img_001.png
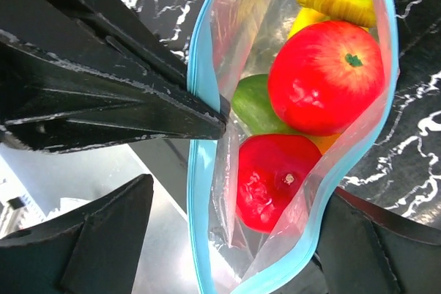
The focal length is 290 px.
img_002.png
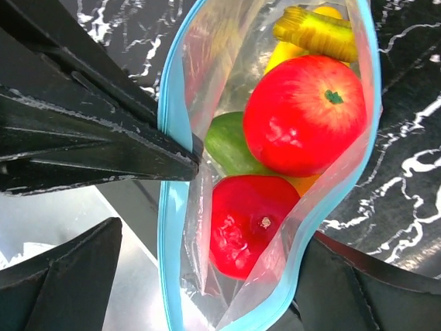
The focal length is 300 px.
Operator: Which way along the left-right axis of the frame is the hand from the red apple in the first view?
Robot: Left
